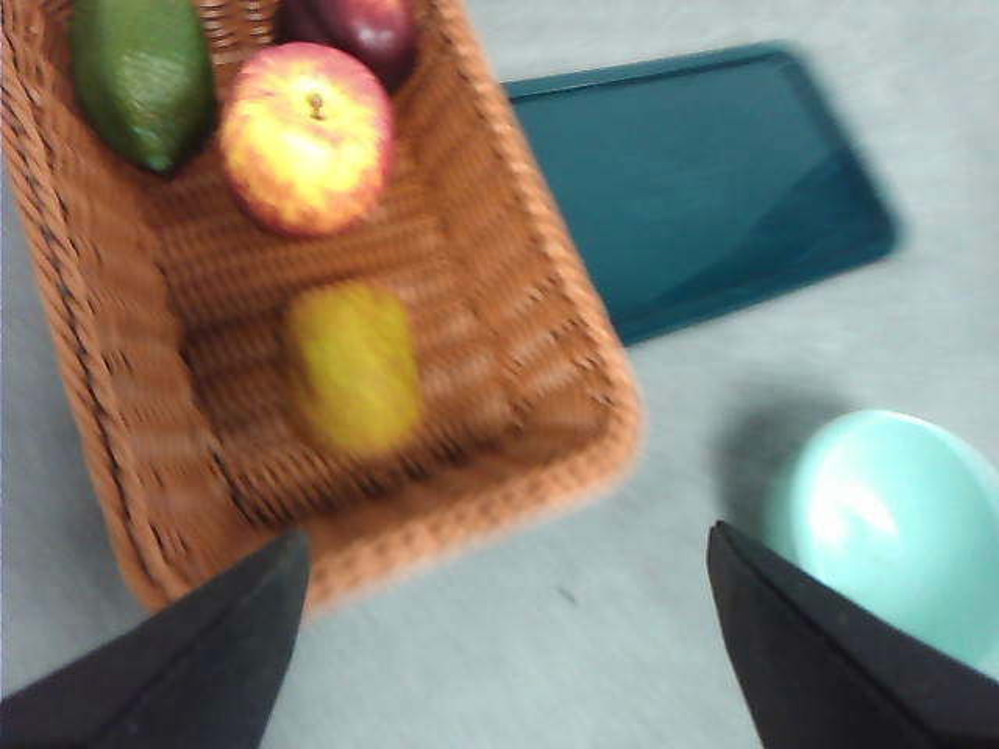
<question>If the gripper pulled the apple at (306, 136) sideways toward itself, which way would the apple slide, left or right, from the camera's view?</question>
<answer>Right.</answer>
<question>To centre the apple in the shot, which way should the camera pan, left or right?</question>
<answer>Left.</answer>
